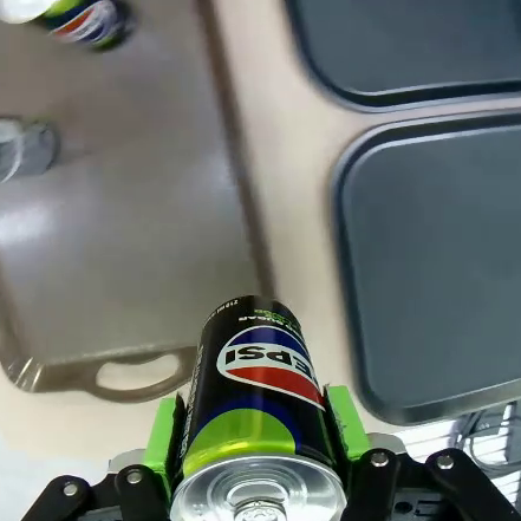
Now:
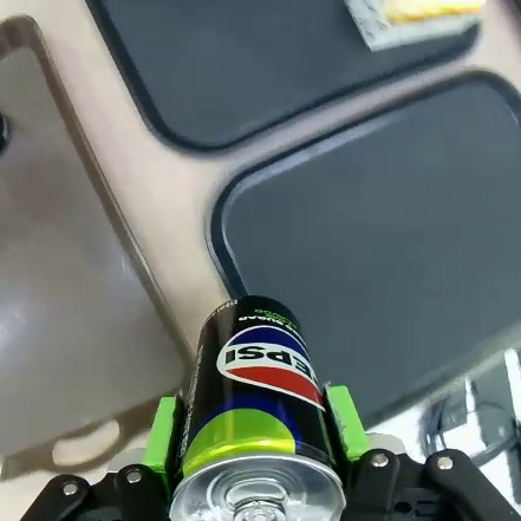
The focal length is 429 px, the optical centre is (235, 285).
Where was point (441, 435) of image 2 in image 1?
[471, 439]
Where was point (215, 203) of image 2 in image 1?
[346, 156]
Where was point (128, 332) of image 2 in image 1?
[217, 267]
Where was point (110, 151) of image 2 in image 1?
[243, 70]
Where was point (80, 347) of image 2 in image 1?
[160, 272]
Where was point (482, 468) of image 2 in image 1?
[493, 478]
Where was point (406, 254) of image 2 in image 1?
[514, 261]
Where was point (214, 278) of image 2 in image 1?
[322, 229]
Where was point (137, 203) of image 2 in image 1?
[261, 134]
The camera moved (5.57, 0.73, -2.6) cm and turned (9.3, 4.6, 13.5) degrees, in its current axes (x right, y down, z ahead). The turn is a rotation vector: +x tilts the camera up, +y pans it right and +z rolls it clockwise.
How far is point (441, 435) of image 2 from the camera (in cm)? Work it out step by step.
Same point in image 1: (471, 439)
Lens distortion: too large to triangulate
Estimated depth ~ 55.3 cm
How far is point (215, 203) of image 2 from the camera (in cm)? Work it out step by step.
Same point in image 1: (346, 156)
Lens distortion: too large to triangulate
Estimated depth ~ 35.0 cm
